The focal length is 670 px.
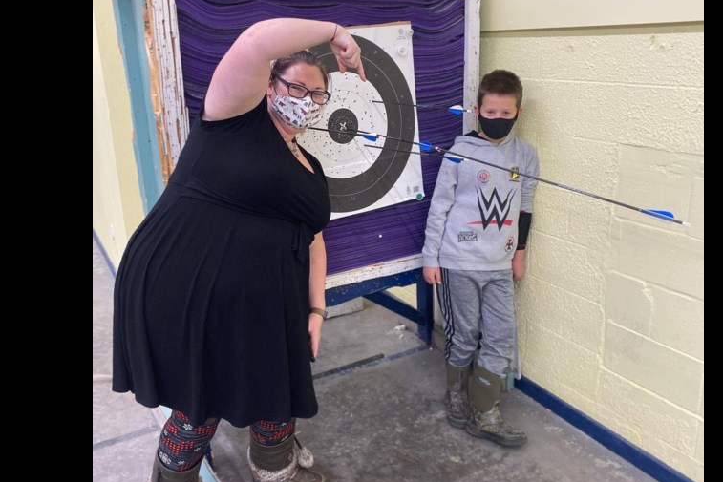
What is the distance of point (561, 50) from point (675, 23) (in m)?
0.38

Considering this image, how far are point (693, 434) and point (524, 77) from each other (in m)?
1.15

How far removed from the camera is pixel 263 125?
1.43 meters

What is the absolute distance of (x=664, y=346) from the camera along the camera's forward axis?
182cm

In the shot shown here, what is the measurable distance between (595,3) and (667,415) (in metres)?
1.17

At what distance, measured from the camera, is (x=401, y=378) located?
2571 mm

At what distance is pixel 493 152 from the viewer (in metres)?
2.00

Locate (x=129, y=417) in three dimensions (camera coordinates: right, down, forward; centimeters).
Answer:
(-81, 62, 240)

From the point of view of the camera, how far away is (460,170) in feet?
6.64

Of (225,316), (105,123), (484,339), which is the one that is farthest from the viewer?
(105,123)

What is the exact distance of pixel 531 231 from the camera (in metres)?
2.19

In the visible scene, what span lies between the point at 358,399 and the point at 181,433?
0.90 metres

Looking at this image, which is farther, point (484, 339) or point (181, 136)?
point (484, 339)

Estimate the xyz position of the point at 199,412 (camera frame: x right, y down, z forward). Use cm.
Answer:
(-36, 38, 152)

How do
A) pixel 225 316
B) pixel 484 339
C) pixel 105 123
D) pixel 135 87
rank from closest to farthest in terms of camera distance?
1. pixel 225 316
2. pixel 135 87
3. pixel 484 339
4. pixel 105 123

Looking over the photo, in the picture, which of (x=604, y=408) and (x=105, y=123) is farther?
(x=105, y=123)

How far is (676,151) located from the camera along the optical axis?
168 centimetres

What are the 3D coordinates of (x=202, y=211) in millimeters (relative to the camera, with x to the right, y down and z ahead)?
(-338, -63, 1456)

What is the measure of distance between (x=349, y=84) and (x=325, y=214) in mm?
494

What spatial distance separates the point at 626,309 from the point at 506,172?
54 centimetres

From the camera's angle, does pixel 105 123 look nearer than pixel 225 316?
No

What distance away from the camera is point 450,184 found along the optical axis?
6.68ft

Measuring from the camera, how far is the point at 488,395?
2.15 meters
